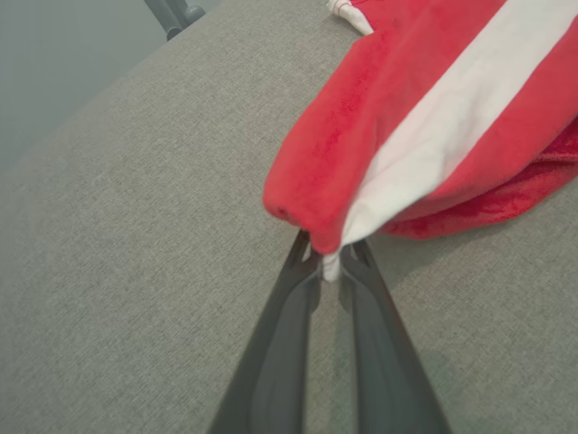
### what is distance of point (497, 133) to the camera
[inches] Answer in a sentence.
It's about 4 in away.

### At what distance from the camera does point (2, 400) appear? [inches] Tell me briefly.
Around 7 in.

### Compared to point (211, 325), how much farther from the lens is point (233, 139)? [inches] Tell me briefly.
2 in.

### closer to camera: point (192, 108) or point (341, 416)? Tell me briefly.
Closer: point (341, 416)

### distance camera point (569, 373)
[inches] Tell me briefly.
5 in from the camera.

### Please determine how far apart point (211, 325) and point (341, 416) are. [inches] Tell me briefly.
Approximately 3 in.

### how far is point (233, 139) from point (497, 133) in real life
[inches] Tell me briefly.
Close to 6 in.

